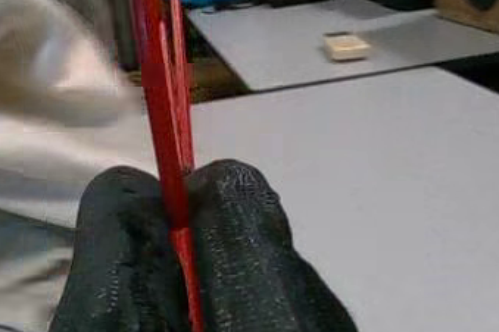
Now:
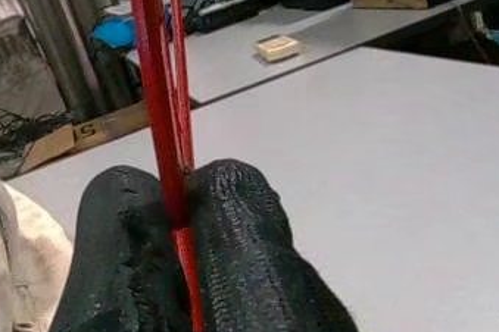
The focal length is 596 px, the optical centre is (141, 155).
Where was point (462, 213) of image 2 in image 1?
out of view
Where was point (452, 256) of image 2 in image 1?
out of view
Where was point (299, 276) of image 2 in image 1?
on the gripper
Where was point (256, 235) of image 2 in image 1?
on the gripper
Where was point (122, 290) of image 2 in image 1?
on the gripper
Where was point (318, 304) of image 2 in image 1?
on the gripper
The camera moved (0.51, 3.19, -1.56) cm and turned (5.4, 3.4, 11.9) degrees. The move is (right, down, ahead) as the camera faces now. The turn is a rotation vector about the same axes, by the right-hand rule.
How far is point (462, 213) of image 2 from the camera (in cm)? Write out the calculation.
Same point in image 1: out of view, so can't triangulate
Estimated depth ≈ 32.0 cm
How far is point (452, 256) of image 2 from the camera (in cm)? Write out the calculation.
Same point in image 1: out of view, so can't triangulate
Estimated depth ≈ 29.0 cm
